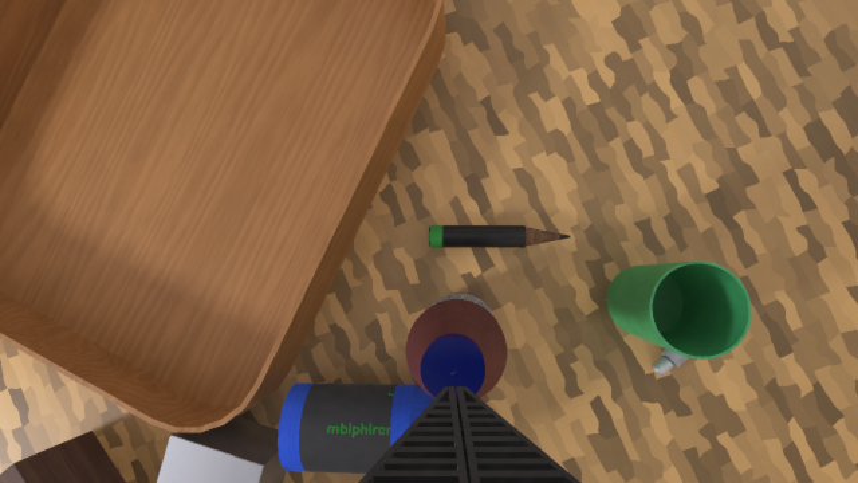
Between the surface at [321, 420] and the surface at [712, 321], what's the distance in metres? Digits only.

0.273

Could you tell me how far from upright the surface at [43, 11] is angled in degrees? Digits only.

0

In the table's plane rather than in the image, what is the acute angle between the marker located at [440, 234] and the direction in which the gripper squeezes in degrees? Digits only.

0

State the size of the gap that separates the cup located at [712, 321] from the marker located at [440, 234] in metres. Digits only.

0.047

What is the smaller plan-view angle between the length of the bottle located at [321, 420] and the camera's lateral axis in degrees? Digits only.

0

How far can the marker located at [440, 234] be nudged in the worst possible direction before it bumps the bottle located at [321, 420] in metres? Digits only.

0.107

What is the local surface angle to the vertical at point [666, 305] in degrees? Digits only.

90

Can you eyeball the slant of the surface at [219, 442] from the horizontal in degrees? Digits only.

90

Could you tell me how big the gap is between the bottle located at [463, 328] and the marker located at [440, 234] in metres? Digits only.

0.036

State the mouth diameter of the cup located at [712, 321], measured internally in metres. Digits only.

0.055

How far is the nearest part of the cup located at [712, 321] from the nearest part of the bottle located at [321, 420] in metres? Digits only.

0.129

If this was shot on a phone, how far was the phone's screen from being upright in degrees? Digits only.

84

